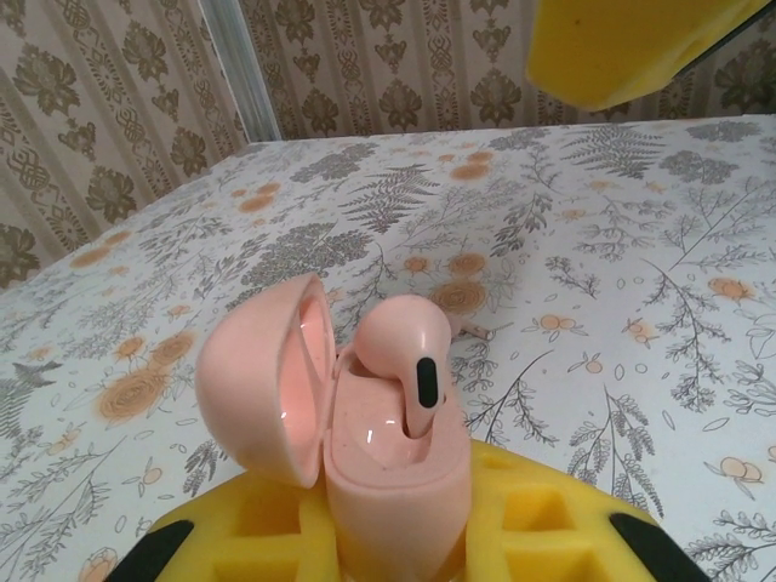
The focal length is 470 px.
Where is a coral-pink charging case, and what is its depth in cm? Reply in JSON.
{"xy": [292, 411], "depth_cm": 6.4}
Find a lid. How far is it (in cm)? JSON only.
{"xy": [264, 364], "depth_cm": 5.7}
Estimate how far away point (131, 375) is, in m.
0.318
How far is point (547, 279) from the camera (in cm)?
31.9
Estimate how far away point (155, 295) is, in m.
0.403
